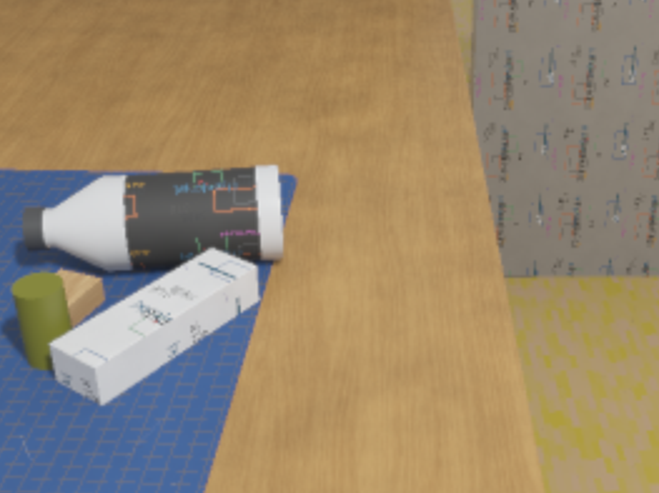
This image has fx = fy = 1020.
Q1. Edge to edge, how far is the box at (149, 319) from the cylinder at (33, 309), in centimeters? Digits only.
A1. 0.9

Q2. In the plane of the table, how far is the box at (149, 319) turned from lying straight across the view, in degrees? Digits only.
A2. 52

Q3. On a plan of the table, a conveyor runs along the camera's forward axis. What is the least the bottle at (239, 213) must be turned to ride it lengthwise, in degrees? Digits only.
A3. 86

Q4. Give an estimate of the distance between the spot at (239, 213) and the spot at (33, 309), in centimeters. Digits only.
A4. 15.1

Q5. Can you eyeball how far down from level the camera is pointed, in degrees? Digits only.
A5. 30

